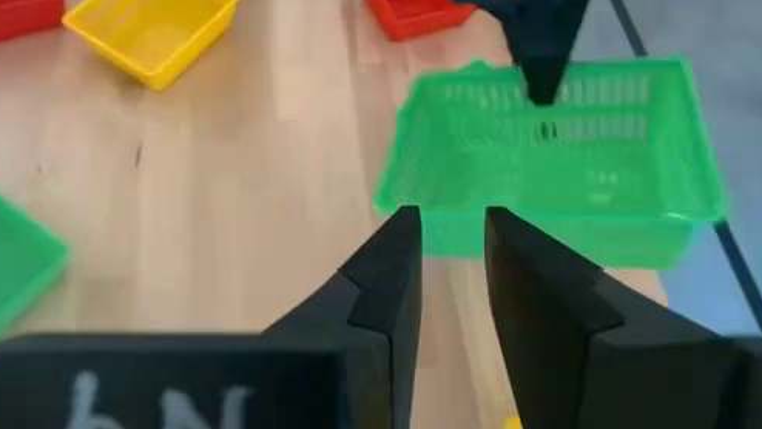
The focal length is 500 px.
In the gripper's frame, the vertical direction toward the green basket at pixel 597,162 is down.
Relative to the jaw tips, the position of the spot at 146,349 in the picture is lower.
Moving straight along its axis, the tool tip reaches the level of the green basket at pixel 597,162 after 183mm.
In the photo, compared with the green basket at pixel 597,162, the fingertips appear lower.
